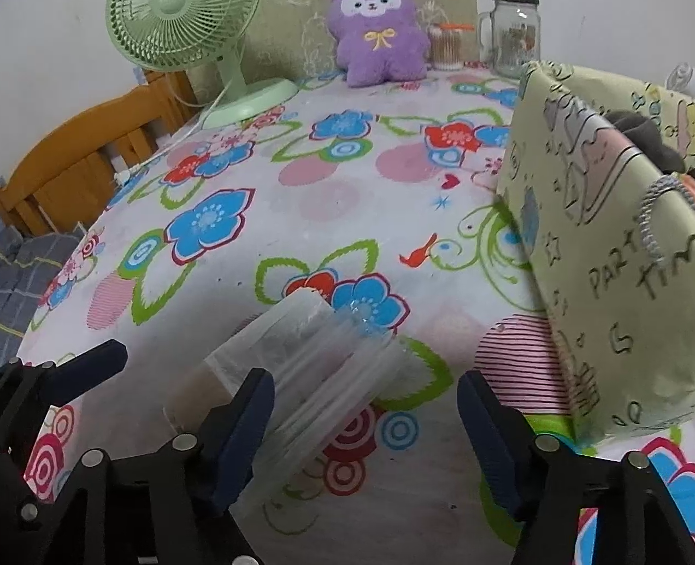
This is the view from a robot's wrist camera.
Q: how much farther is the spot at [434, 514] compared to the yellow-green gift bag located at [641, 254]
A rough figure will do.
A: 4 centimetres
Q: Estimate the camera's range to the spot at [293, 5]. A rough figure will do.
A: 44 centimetres
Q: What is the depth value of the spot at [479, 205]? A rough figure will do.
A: 21 centimetres
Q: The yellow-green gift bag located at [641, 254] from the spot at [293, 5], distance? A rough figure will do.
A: 64 centimetres
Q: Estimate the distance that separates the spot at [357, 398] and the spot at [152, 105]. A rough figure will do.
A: 70 centimetres
